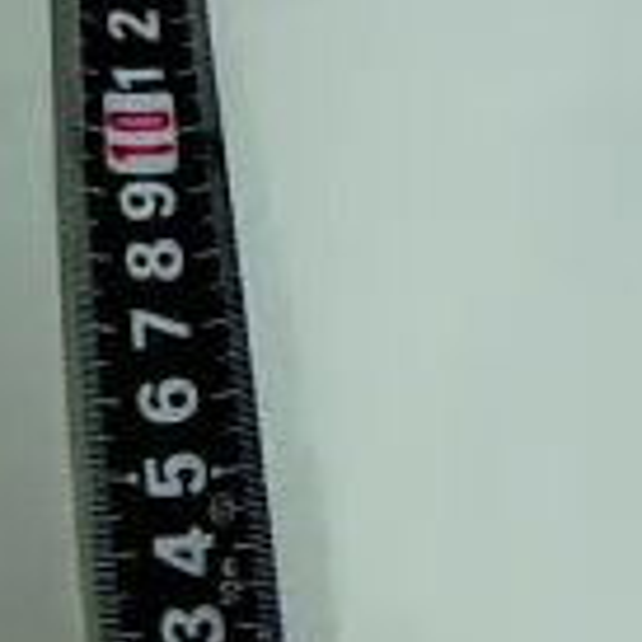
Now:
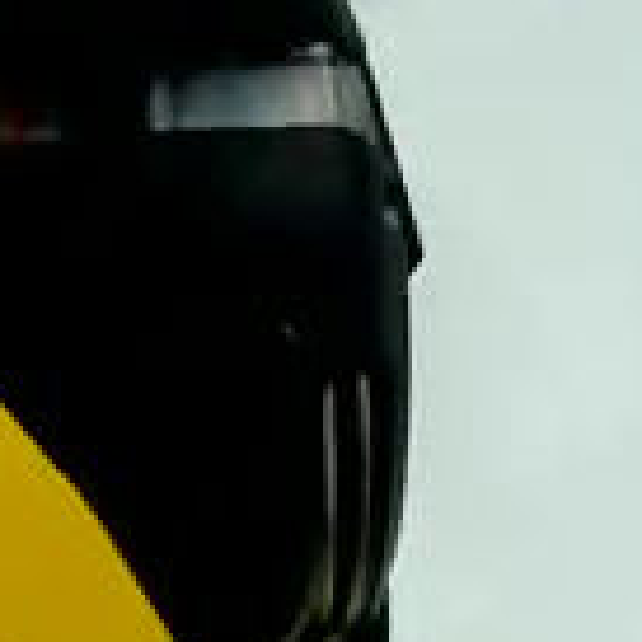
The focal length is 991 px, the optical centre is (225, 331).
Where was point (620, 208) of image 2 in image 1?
out of view
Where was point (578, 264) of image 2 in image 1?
out of view
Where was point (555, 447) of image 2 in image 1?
out of view
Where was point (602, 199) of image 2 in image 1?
out of view
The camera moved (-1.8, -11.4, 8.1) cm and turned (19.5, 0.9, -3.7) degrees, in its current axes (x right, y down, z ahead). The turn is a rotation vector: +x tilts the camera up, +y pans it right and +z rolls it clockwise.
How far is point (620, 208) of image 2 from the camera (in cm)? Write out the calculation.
In image 1: out of view, so can't triangulate
Depth ≈ 18.7 cm
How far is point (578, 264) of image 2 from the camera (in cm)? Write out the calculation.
In image 1: out of view, so can't triangulate
Depth ≈ 17.8 cm
